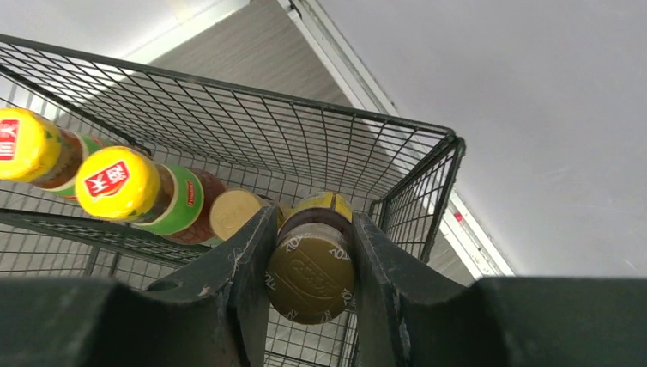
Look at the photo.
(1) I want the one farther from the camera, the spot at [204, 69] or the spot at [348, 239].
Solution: The spot at [204, 69].
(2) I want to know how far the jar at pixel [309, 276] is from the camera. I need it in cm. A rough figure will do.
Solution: 11cm.
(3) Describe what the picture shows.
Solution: A dark gripper holds a container with a brown lid over a black wire basket, where other containers, two with yellow lids, sit in a row.
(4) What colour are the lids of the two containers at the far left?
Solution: They are yellow, with a red and white label on top.
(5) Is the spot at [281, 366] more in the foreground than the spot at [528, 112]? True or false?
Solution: False.
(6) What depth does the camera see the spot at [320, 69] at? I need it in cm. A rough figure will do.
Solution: 41cm.
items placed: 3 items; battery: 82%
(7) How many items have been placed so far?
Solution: 3 items have been placed so far.
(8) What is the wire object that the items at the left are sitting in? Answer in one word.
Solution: Basket
